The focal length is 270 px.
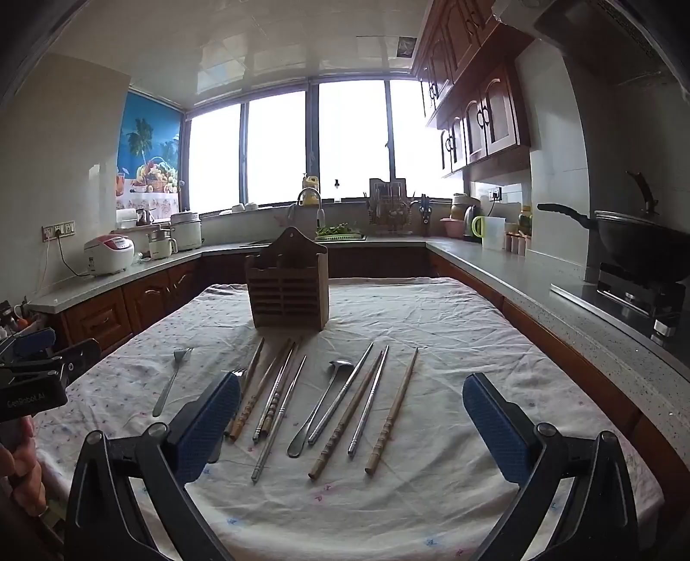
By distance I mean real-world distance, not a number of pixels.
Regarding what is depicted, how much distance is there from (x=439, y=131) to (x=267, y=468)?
2.298 meters

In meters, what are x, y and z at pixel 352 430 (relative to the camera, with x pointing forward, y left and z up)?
(0.210, -0.001, -0.116)

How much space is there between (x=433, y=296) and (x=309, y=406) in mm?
294

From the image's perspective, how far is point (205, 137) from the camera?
1960 mm

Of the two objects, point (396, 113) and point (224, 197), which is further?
point (224, 197)

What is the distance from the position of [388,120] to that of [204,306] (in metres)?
2.031

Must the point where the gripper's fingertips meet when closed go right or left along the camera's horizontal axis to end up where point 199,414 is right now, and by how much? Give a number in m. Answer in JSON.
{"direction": "left", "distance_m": 0.051}

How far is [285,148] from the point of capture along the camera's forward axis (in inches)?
78.39

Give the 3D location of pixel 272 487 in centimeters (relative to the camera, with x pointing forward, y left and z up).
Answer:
(15.6, 5.9, -14.4)

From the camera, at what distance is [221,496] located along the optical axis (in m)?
0.143

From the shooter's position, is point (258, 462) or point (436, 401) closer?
point (258, 462)

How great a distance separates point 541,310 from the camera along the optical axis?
34.8 centimetres

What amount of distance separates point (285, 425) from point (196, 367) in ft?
0.552

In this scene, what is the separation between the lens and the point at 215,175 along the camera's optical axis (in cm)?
210.6

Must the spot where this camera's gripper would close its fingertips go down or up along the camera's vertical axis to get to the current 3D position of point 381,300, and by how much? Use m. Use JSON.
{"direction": "up", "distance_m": 0.028}

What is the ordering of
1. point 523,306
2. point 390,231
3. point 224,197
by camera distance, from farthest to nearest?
point 224,197 > point 390,231 > point 523,306

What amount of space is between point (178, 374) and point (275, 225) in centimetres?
136.4

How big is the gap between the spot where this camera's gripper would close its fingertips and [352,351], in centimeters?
19.6

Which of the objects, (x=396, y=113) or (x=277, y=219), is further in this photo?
(x=396, y=113)

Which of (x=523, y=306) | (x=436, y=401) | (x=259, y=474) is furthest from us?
(x=523, y=306)

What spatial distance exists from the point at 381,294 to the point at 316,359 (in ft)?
0.673

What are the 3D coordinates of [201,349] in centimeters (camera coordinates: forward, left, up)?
(33.9, 21.9, -7.8)

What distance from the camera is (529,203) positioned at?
98.4cm

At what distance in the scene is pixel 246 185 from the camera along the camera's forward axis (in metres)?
2.070

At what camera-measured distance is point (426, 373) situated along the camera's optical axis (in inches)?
10.60

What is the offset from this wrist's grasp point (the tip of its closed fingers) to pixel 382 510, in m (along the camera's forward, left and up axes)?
(0.007, -0.021, -0.109)

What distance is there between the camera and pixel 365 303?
17.53 inches
